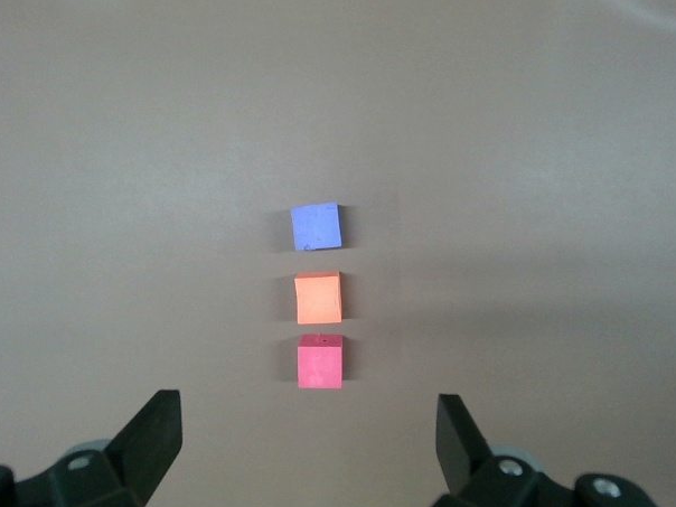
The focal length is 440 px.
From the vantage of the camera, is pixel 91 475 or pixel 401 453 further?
pixel 401 453

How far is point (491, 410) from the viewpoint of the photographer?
650 mm

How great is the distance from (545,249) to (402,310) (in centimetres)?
22.7

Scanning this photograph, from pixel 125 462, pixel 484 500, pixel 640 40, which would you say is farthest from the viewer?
pixel 640 40

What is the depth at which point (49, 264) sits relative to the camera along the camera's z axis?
648 millimetres

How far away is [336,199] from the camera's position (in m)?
0.632

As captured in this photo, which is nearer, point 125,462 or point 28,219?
point 125,462

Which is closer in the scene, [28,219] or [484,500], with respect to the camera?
[484,500]

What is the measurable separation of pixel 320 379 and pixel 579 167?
0.476 metres

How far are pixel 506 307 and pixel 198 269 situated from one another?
1.506 feet

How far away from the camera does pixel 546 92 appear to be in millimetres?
613

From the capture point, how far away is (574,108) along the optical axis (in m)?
0.613

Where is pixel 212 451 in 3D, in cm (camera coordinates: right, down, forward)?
(-19.5, 30.7, 66.8)

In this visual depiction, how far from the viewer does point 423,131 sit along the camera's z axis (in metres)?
0.621

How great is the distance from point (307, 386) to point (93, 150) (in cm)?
46.3

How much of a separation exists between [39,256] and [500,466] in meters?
0.730

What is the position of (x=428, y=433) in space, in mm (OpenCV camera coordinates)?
(137, 274, 656)

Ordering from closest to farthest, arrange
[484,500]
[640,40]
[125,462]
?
1. [484,500]
2. [125,462]
3. [640,40]

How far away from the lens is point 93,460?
108mm

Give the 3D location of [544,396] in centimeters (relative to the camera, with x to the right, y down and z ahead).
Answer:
(31.0, 21.5, 64.7)

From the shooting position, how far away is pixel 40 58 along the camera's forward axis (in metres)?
0.623

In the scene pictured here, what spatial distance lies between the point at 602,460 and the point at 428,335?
1.083 ft

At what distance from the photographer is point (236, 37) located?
616mm
